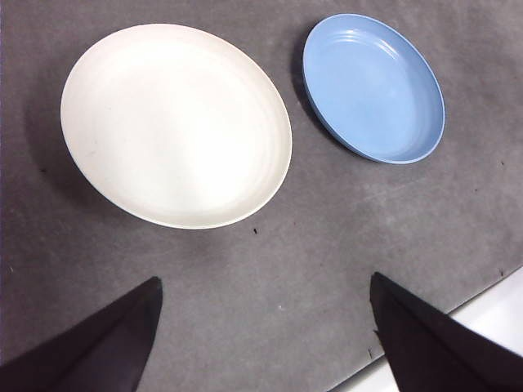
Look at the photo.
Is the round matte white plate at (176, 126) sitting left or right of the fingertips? Left.
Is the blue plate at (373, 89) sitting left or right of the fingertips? Right.
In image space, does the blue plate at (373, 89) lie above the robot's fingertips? Yes.
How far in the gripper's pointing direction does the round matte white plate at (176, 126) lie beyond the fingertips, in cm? Approximately 24.7 cm.
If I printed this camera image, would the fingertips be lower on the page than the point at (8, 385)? No.
